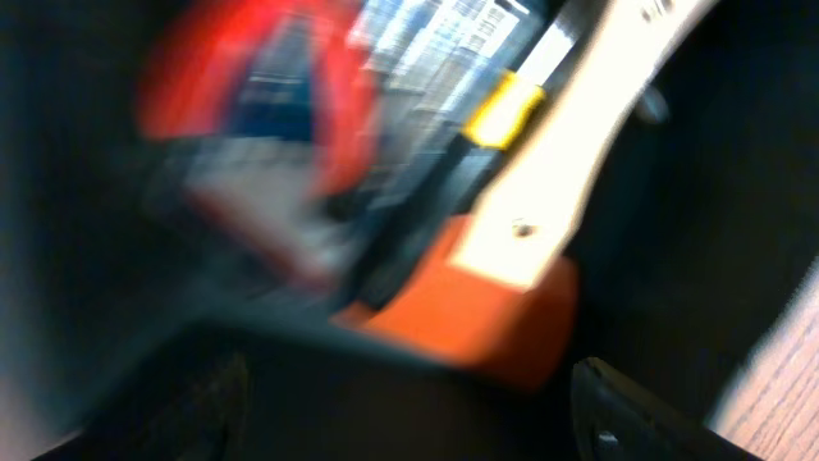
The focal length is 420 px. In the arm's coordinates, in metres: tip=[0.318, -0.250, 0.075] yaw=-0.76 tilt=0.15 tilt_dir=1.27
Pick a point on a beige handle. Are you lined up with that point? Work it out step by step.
Beige handle: pixel (535, 194)
Going straight down, the gripper lands at: (423, 254)
Offset right in the image: about 0.038 m
Offset up in the image: about 0.030 m
Image right, in the arm's axes = (cos(yaw), sin(yaw)) = (cos(-0.76), sin(-0.76)) = (0.725, -0.689)
Image up, in the arm's axes = (-sin(yaw), cos(yaw)) = (0.689, 0.725)
Move = offset right * image right + offset up * image up = 0.038 * (0.725, -0.689) + 0.030 * (0.689, 0.725) = (0.048, -0.004) m
Target = tip + move = (0.318, -0.250) + (0.048, -0.004) = (0.366, -0.254) m
Distance to move = sqrt(0.048^2 + (-0.004)^2) = 0.048 m
Lined up (within 0.02 m)? 0.048 >= 0.02, so no
